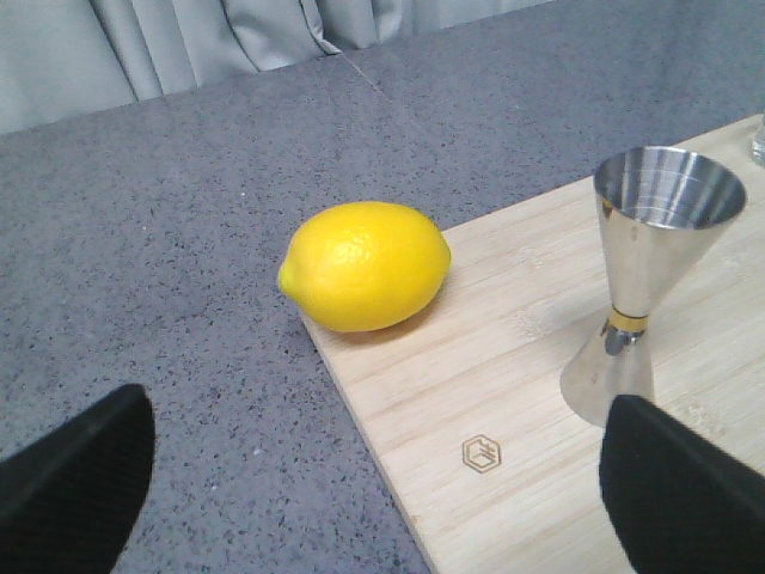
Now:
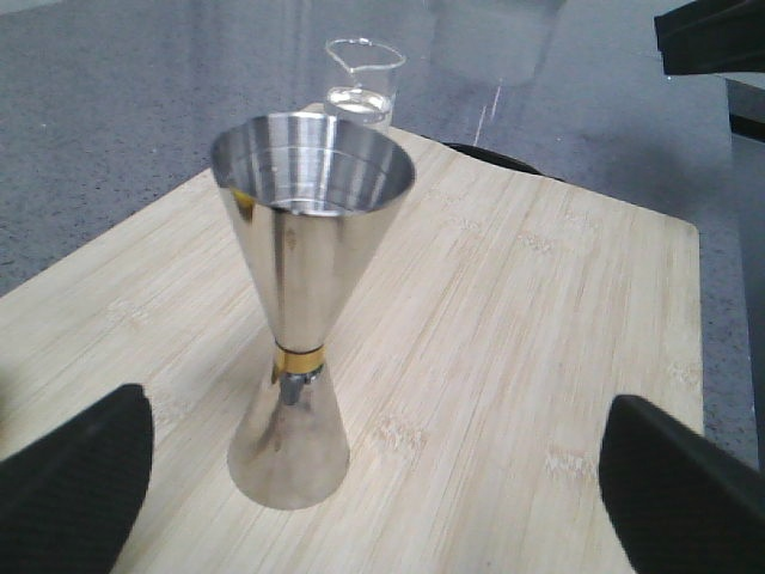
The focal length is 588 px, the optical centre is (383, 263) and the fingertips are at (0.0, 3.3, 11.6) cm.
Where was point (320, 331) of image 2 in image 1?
[646, 305]
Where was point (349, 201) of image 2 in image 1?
[692, 215]
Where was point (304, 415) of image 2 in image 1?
[619, 364]
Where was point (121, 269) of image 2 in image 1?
[536, 226]
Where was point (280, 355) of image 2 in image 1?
[612, 314]
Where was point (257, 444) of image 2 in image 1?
[582, 372]
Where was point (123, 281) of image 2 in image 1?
[534, 235]
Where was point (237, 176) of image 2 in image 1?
[608, 186]
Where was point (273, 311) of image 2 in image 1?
[614, 282]
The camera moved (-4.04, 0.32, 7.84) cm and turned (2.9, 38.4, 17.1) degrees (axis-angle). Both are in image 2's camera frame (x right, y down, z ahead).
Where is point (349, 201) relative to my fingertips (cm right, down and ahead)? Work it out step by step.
Match in image 1: (692, 215)
Lens distortion: small
Without the rotation = (692, 215) rotated by (-2.9, -38.4, -17.1) degrees = (257, 225)
Shift in x = 257 − 349 = -92 px
Pixels from centre = 257 − 383 = -126 px
Depth = (focal length × move right − pixels from centre × move ahead) ÷ shift = (588 × (-4.04) − (-126) × 7.84) ÷ (-92) = (-2375.52 − (-987.84)) ÷ (-92) = -1387.68 ÷ (-92) = 15.1 cm
Right of the camera = (x − centre x) × depth ÷ focal length = (349 − 383) × 15.1 ÷ 588 = -0.9 cm
Down from the camera = (y − centre y) × depth ÷ focal length = (201 − 263) × 15.1 ÷ 588 = -1.6 cm
Offset = (right, down, depth) − fingertips = (-0.9, -1.6, 15.1) − (0.0, 3.3, 11.6) = (-0.9, -4.9, 3.5) cm
Between the fingers? no
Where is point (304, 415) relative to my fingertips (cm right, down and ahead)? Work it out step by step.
Match in image 1: (619, 364)
Lens distortion: small
Without the rotation = (619, 364) rotated by (-2.9, -38.4, -17.1) degrees = (238, 378)
Shift in x = 238 − 304 = -66 px
Pixels from centre = 238 − 383 = -145 px
Depth = (focal length × move right − pixels from centre × move ahead) ÷ shift = (588 × (-4.04) − (-145) × 7.84) ÷ (-66) = (-2375.52 − (-1136.8)) ÷ (-66) = -1238.72 ÷ (-66) = 18.8 cm
Right of the camera = (x − centre x) × depth ÷ focal length = (304 − 383) × 18.8 ÷ 588 = -2.5 cm
Down from the camera = (y − centre y) × depth ÷ focal length = (415 − 263) × 18.8 ÷ 588 = 4.9 cm
Offset = (right, down, depth) − fingertips = (-2.5, 4.9, 18.8) − (0.0, 3.3, 11.6) = (-2.5, 1.6, 7.2) cm
Between the fingers? no
